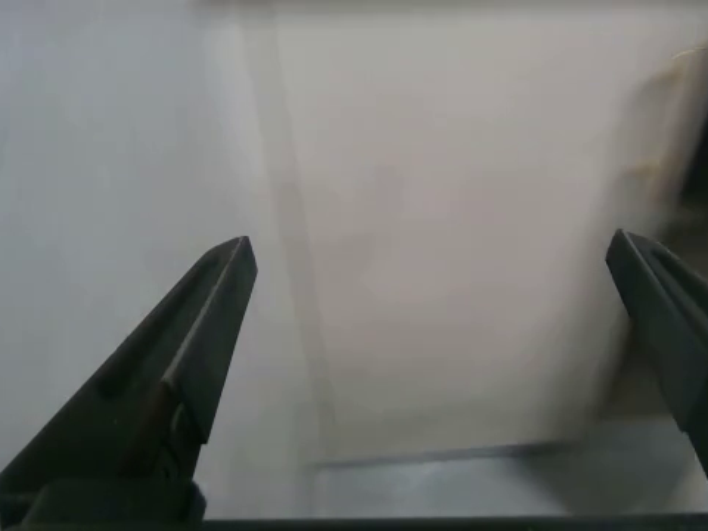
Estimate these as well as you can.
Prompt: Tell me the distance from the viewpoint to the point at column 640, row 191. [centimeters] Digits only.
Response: 48.6

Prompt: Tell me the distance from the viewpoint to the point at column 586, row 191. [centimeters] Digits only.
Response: 48.0

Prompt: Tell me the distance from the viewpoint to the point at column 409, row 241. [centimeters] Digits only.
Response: 49.8

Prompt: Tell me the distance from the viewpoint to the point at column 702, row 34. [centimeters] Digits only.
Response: 38.3

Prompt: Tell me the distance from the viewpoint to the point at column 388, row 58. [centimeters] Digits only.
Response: 38.3

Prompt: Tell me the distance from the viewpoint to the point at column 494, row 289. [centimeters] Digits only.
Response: 54.8

